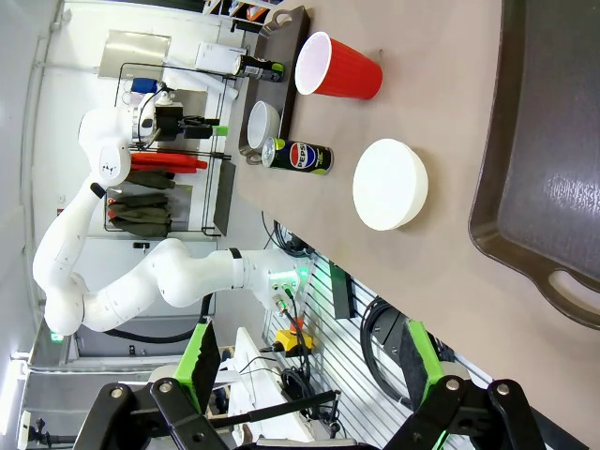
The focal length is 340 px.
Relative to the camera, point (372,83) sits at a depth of 0.469m.
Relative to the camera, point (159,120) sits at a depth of 0.665m.
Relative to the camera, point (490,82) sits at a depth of 0.315m.
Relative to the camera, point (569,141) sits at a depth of 0.238m.
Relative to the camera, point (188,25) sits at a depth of 3.121m.
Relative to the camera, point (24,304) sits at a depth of 2.798m.
